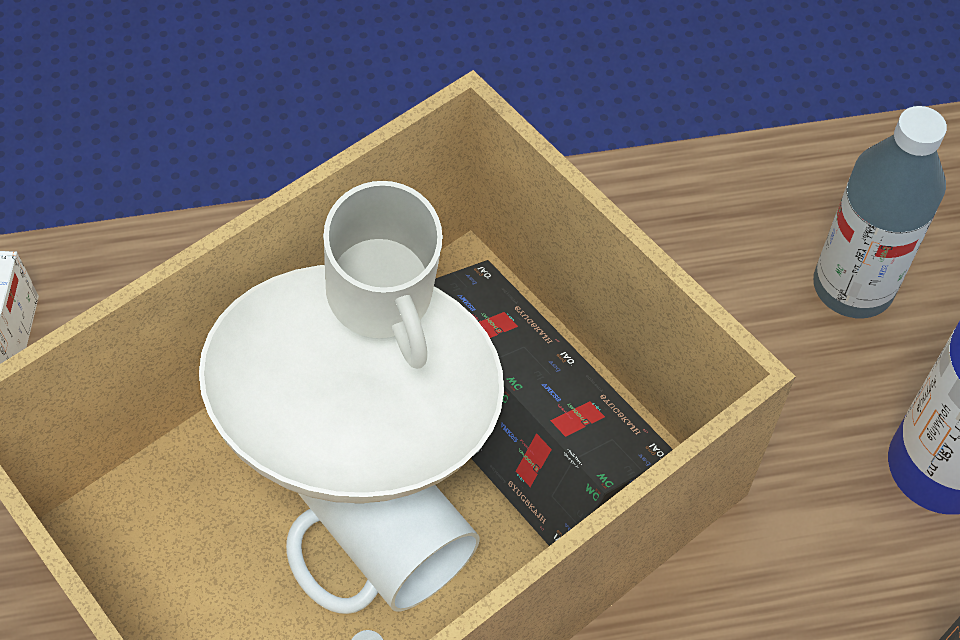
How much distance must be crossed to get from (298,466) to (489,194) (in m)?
0.260

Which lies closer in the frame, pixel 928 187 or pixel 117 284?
pixel 928 187

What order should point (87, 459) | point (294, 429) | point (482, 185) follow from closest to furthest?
point (294, 429)
point (87, 459)
point (482, 185)

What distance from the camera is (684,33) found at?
2.098 metres

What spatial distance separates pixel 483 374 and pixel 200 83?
1263mm

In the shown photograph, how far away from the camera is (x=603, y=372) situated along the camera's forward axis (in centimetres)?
102.6

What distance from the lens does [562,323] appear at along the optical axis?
1047mm

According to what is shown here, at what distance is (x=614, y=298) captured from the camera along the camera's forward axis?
0.950 metres

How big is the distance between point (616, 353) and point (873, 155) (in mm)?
218

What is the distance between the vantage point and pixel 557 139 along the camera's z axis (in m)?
1.996

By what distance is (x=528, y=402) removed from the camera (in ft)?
2.981

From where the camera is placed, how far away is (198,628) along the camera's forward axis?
36.50 inches

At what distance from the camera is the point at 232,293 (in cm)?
92.9

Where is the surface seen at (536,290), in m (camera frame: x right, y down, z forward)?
(0.042, -0.022, 1.051)

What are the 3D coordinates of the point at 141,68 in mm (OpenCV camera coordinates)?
(-489, -363, 2059)

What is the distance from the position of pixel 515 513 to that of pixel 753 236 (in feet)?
0.969

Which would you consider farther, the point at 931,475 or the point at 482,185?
the point at 482,185
